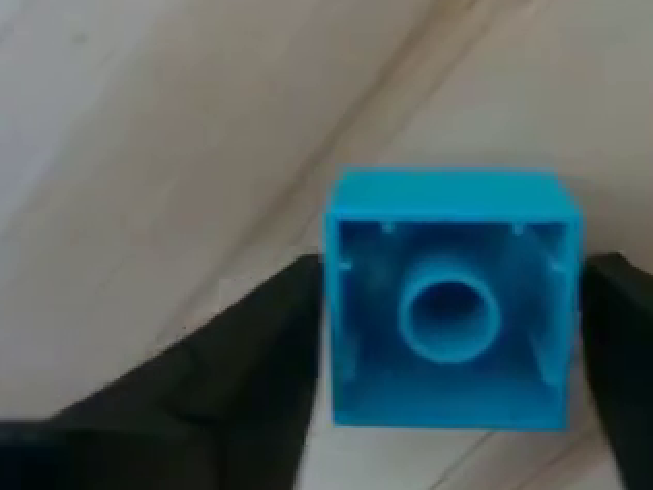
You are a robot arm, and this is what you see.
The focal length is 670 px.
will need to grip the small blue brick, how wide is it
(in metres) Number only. 0.032
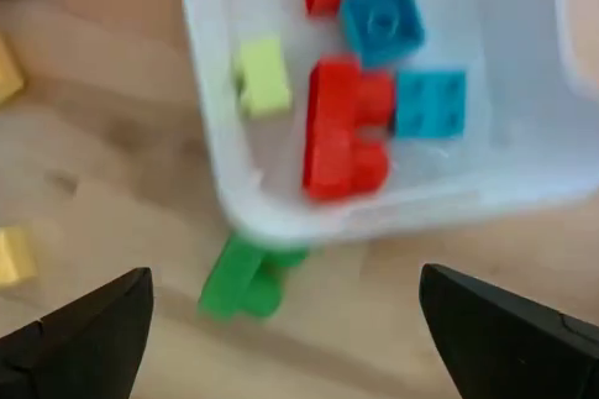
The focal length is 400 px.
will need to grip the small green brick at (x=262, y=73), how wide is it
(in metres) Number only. 0.023
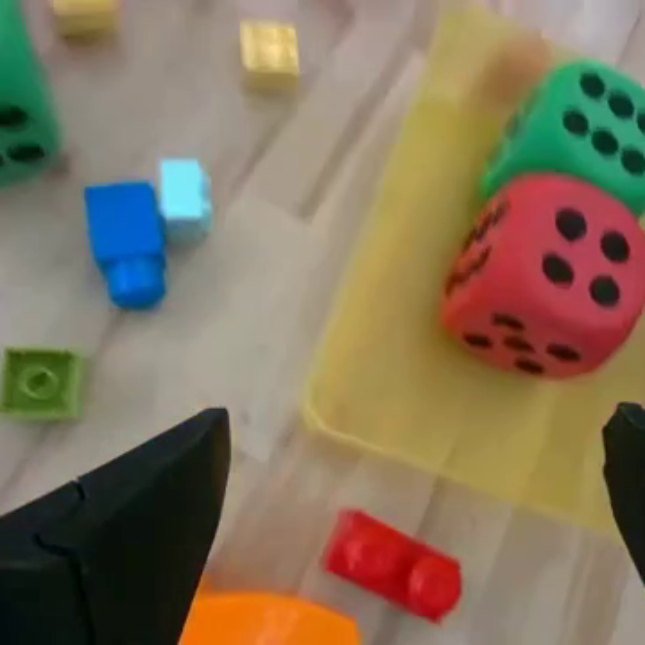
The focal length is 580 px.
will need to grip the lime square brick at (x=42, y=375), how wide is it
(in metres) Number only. 0.034
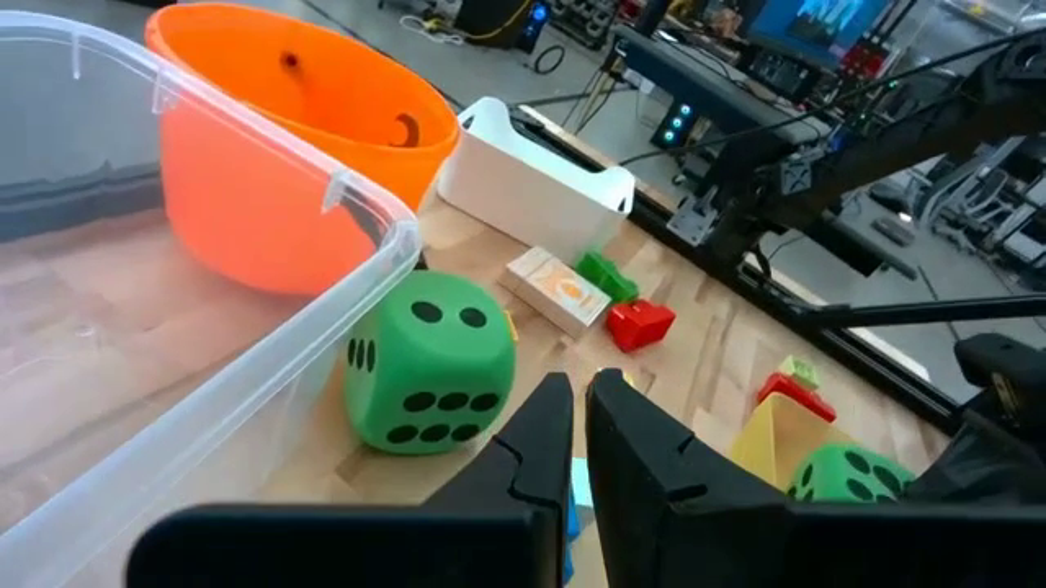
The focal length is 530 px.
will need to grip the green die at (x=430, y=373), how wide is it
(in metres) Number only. 0.094
